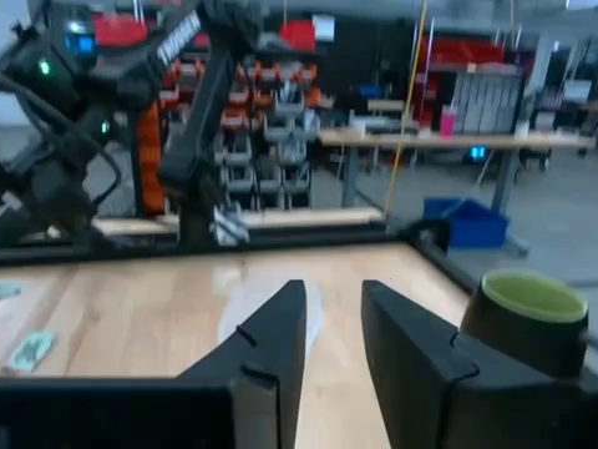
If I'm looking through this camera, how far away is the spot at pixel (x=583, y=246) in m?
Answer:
The spot at pixel (x=583, y=246) sits about 2.81 m away.
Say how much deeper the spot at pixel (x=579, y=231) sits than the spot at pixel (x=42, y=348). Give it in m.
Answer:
It's 2.65 m farther away.
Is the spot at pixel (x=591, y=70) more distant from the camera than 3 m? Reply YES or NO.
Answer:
YES
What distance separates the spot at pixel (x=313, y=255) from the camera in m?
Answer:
The camera is 0.66 m from the spot at pixel (x=313, y=255).
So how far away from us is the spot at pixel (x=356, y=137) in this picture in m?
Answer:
It's roughly 2.27 m from the lens.
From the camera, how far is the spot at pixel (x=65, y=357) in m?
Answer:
The depth is 0.41 m.
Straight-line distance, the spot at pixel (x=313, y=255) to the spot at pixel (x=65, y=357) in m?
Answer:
About 0.38 m, straight-line.
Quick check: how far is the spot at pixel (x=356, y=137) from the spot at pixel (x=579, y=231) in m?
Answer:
Around 2.05 m, point to point.
